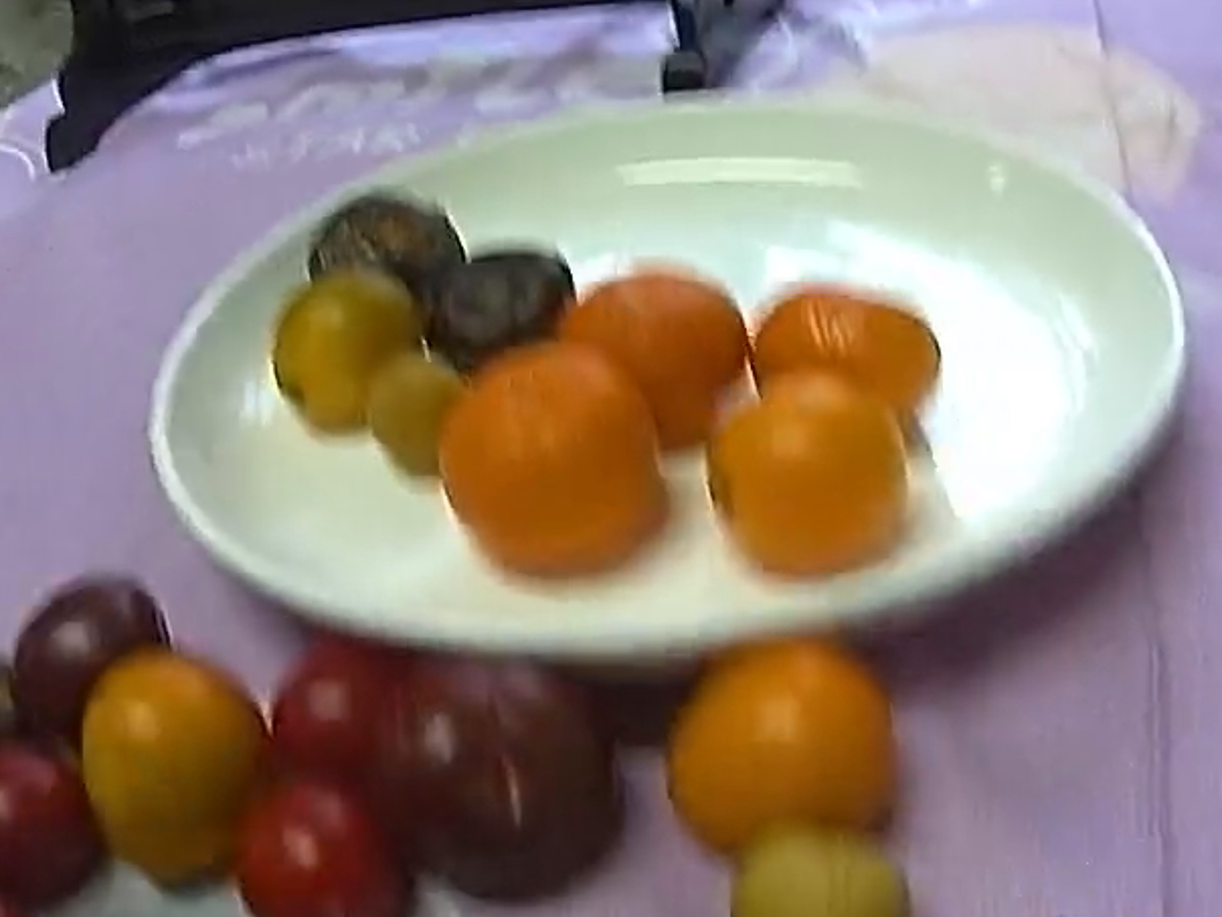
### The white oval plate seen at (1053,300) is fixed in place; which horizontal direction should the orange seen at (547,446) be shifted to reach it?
right

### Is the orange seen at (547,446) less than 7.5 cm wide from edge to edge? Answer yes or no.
yes

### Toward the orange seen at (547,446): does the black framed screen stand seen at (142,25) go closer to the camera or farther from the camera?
closer

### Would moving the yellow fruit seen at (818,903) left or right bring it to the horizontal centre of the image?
left

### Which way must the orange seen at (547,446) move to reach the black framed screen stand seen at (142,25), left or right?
left

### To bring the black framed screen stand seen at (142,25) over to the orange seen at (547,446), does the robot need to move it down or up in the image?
down

